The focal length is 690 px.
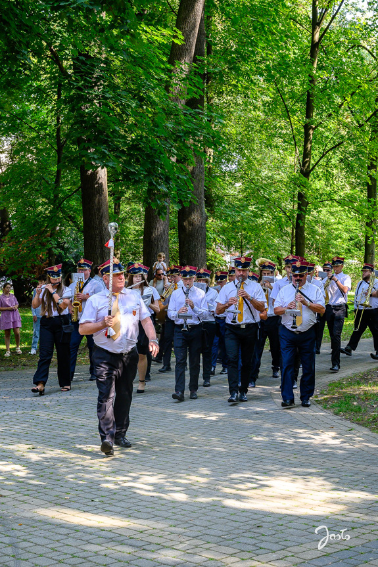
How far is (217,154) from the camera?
26.1 metres

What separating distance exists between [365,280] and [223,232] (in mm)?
11861

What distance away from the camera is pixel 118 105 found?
15.1 meters

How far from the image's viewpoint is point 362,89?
28.4 meters

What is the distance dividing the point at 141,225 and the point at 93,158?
2247 centimetres

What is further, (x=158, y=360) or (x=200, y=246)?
(x=200, y=246)

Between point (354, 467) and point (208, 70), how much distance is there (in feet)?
58.2

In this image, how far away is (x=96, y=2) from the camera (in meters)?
10.7

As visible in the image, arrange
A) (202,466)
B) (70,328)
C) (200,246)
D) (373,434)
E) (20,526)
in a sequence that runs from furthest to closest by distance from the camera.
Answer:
(200,246) > (70,328) > (373,434) > (202,466) > (20,526)

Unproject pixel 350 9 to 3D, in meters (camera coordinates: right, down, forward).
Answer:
(7.44, -12.66, 31.77)

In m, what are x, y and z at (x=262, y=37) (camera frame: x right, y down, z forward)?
(2.59, -8.64, 24.19)

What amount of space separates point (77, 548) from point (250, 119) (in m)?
27.9

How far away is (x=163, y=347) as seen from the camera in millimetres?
15422

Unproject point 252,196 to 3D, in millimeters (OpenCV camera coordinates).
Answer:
(2679, -3711, 29203)

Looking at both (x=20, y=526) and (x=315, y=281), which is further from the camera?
(x=315, y=281)

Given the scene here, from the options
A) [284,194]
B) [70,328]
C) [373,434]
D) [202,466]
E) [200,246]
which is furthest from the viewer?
[284,194]

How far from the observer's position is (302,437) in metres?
8.70

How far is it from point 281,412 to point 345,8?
26.4 metres

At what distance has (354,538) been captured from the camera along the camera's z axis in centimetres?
511

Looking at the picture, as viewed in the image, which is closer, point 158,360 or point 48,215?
point 158,360

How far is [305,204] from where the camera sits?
28703mm

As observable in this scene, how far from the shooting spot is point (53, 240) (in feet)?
75.6

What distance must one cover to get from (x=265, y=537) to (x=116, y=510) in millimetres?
1366
